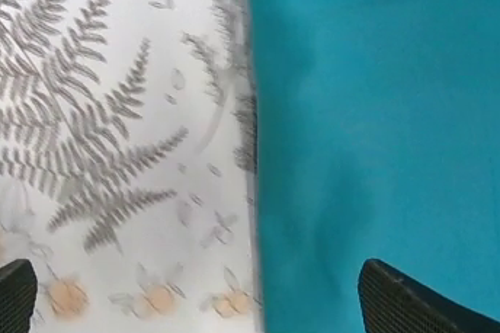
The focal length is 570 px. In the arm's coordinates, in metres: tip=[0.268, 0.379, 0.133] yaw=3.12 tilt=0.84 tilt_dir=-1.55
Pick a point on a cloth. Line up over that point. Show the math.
Cloth: at (460, 79)
Spot straight below the gripper: (211, 233)
Gap right in the picture ≈ 0.105 m
Gap up in the picture ≈ 0.065 m
Picture right, in the arm's axes = (cos(yaw), sin(yaw)) = (cos(3.12), sin(3.12)) = (-1.000, 0.022)
Picture up, in the arm's axes = (-sin(yaw), cos(yaw)) = (-0.022, -1.000)
Move = gap right × picture right + gap up × picture up = 0.105 × (-1.000, 0.022) + 0.065 × (-0.022, -1.000) = (-0.106, -0.063) m
Goal = tip + move = (0.268, 0.379) + (-0.106, -0.063) = (0.162, 0.316) m
Distance to move = √((-0.106)² + (-0.063)²) = 0.123 m
Lined up before the move (within 0.02 m)? 0.123 ≥ 0.02, so no
